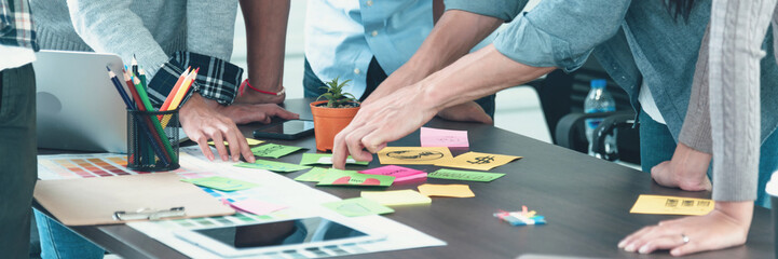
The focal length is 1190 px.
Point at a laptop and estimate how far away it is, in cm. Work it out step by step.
Pixel: (80, 103)
Edge pixels: (52, 51), (107, 151)
Apparent span = sqrt((107 - 52)^2 + (151 - 51)^2) = 114 px
True span ≈ 24.0 cm
Depth = focal length * true span / apparent span = 1190 * 24.0 / 114 = 250.5 cm
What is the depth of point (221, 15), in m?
2.856
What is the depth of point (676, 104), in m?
2.321
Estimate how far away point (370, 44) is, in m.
3.208
